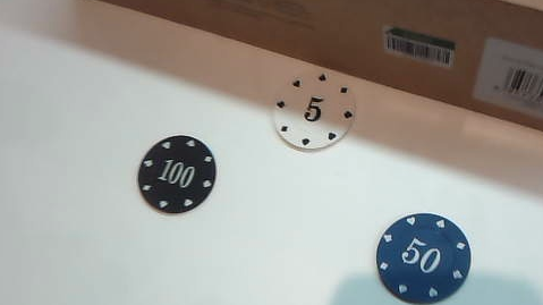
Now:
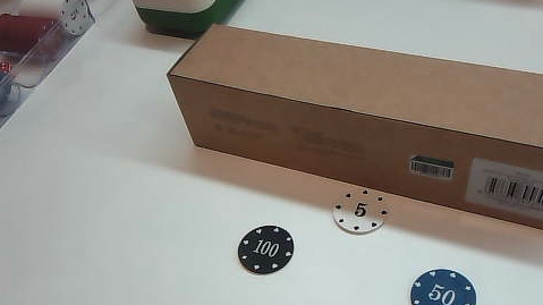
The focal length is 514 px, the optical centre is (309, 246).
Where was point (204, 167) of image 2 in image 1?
[91, 33]
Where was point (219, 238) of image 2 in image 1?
[112, 155]
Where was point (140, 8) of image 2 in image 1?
out of view
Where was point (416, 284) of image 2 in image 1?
[386, 237]
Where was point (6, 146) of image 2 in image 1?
out of view
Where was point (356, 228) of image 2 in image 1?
[305, 142]
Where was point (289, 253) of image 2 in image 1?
[209, 182]
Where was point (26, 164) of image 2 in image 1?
out of view
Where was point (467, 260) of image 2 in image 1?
[465, 197]
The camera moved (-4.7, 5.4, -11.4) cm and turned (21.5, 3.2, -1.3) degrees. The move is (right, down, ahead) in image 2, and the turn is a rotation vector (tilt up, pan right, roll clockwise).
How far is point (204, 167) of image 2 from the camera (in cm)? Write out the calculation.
Match in image 1: (91, 33)
Lens distortion: small
Corrected for the turn = (91, 33) rotated by (-21.5, -3.2, 1.3) degrees = (78, 230)
Parallax in x = 78 - 204 = -126 px
Pixels from centre = 78 - 309 = -231 px
Depth = (focal length * move right - pixels from centre * move ahead) / parallax = (514 * (-4.7) - (-231) * (-11.4)) / (-126) = (-2415.8 - 2633.4) / (-126) = -5049.2 / (-126) = 40.1 cm
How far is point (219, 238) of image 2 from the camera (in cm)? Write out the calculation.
Match in image 1: (112, 155)
Lens distortion: small
Corrected for the turn = (112, 155) rotated by (-21.5, -3.2, 1.3) degrees = (77, 345)
Parallax in x = 77 - 219 = -142 px
Pixels from centre = 77 - 309 = -232 px
Depth = (focal length * move right - pixels from centre * move ahead) / parallax = (514 * (-4.7) - (-232) * (-11.4)) / (-142) = (-2415.8 - 2644.8) / (-142) = -5060.6 / (-142) = 35.6 cm
